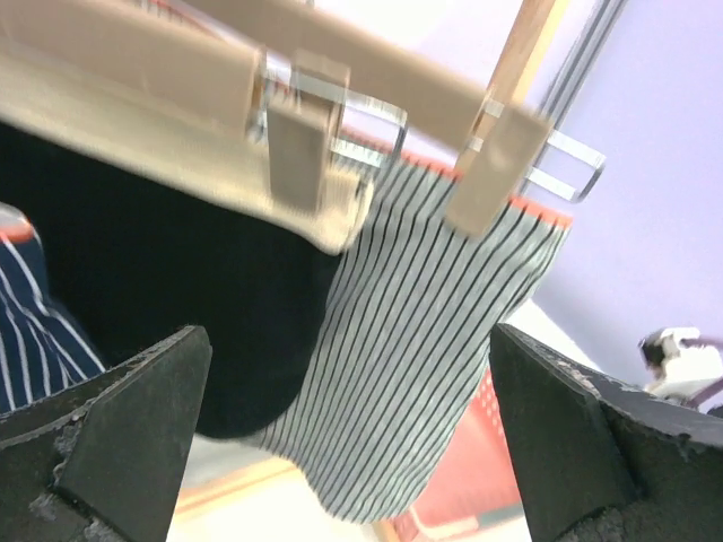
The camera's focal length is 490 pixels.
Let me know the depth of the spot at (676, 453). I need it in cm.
Roughly 6.4 centimeters.
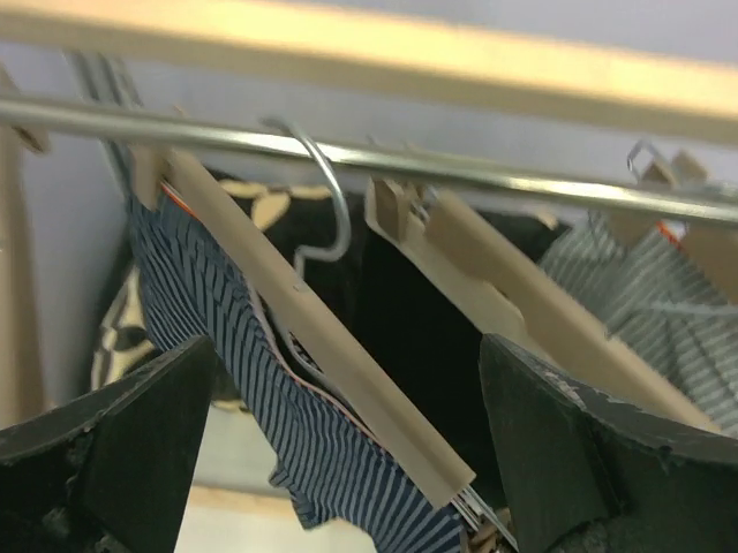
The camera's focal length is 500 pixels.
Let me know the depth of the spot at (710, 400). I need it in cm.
Roughly 27.4 centimeters.
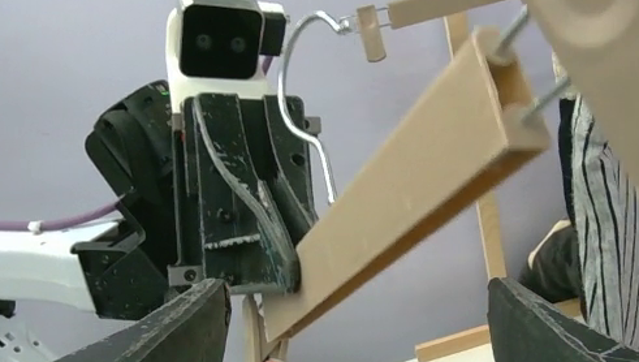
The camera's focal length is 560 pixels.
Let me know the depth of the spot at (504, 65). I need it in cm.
Roughly 10.9 centimeters.
